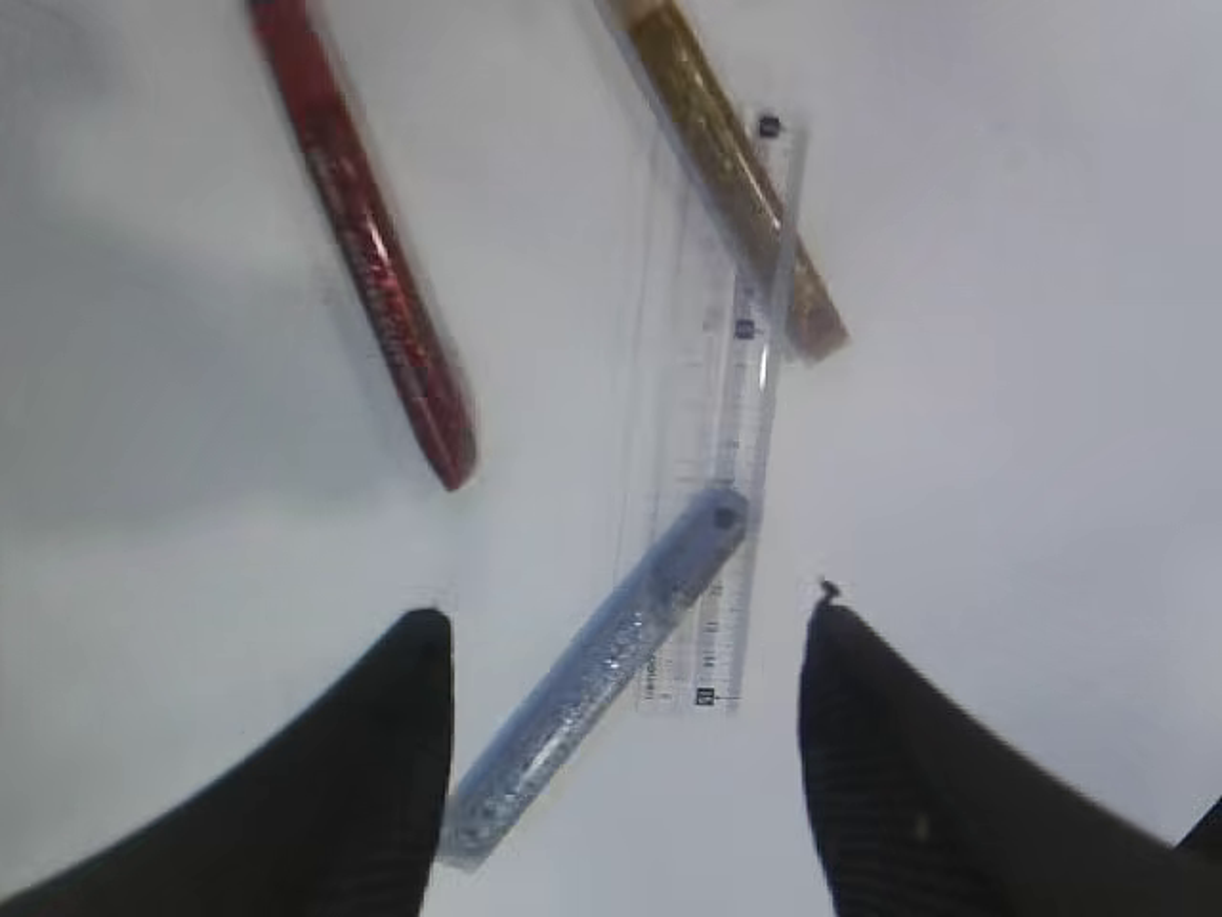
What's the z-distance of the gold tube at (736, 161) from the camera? I'd estimate 0.235 m.
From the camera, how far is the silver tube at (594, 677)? It's roughly 0.258 m from the lens.
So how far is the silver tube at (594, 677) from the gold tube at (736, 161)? approx 0.142 m
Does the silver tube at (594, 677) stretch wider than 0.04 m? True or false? False.
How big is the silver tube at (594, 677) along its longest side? Maybe 0.134 m.
